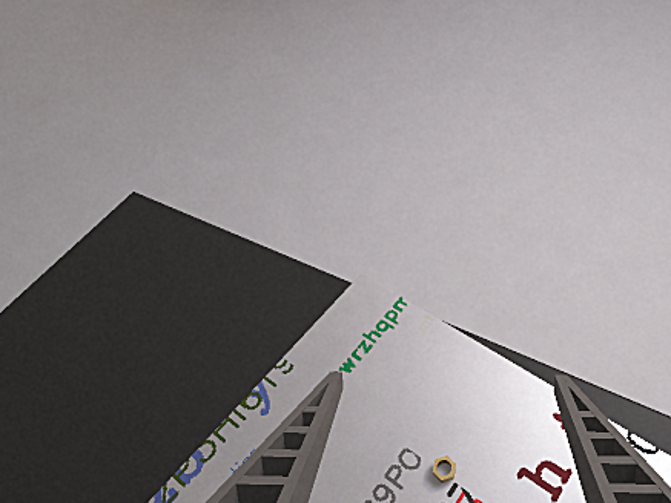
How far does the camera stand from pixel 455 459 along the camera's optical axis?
9.62 inches

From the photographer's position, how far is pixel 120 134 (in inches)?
62.51

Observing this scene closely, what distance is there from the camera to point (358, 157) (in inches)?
53.69

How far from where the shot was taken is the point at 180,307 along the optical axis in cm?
33.1

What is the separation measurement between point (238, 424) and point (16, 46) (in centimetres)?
207.9

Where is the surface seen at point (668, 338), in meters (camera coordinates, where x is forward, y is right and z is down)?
(0.914, 0.614, 0.160)

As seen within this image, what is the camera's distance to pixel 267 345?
303 millimetres

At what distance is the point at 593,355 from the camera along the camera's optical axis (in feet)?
3.048

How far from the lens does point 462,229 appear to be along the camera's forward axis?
1.163 m

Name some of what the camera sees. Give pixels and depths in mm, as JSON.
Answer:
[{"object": "nut", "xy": [439, 462], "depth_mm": 242}]

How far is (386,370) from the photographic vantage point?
0.279 meters

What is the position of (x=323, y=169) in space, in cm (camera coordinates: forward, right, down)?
(136.0, -2.1, -20.1)
